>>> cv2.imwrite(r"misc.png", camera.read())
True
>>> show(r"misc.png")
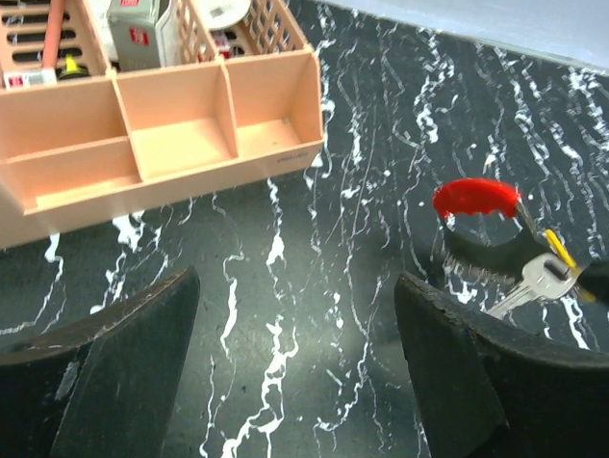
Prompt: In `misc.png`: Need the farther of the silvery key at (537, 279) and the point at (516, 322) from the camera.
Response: the point at (516, 322)

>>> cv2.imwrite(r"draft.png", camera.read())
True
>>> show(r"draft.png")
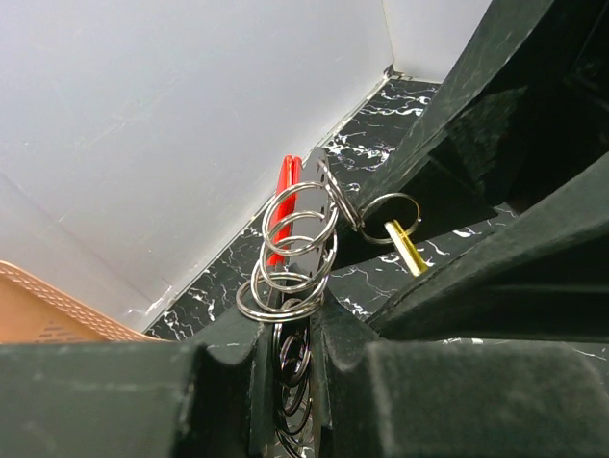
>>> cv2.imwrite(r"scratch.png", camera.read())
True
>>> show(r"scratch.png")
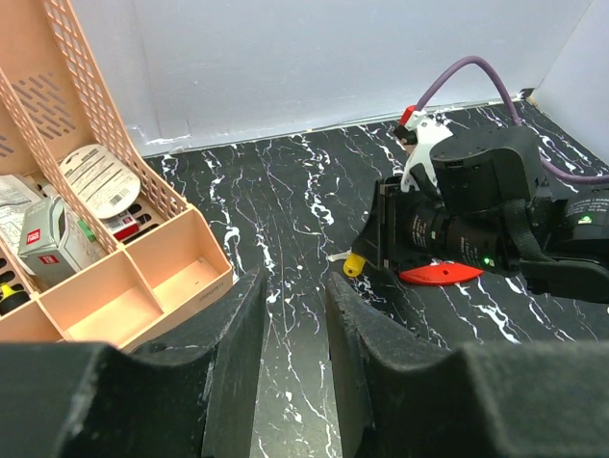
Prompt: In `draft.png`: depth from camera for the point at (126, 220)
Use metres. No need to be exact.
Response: 0.61 meters

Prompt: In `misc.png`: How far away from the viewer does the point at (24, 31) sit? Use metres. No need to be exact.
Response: 0.35 meters

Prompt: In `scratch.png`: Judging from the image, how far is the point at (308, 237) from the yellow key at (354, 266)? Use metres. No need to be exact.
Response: 0.08 meters

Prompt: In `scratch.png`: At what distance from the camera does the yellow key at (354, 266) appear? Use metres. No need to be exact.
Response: 0.46 meters

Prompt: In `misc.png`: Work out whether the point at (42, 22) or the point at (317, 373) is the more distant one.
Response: the point at (42, 22)

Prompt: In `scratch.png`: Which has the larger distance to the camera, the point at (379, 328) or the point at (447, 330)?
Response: the point at (447, 330)

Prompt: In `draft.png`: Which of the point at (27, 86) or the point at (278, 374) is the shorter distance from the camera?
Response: the point at (278, 374)

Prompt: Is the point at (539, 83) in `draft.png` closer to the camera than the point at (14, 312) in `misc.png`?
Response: yes

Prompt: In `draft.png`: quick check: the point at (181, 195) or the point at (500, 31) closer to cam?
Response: the point at (500, 31)

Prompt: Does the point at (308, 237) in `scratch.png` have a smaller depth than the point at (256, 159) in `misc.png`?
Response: no

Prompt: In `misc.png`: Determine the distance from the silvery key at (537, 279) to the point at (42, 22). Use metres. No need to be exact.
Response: 0.48 meters

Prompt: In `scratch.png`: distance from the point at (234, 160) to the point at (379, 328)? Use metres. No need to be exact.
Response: 0.53 meters

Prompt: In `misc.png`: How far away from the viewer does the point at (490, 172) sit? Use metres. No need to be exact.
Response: 0.45 meters

